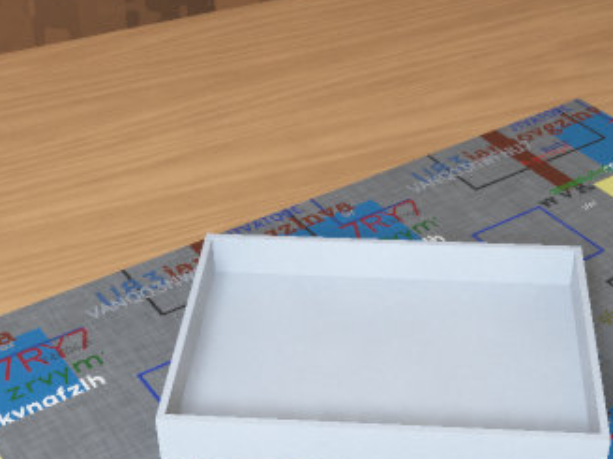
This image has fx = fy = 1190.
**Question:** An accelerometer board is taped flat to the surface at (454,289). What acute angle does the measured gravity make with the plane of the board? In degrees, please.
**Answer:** about 88 degrees

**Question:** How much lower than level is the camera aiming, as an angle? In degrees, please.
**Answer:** about 35 degrees

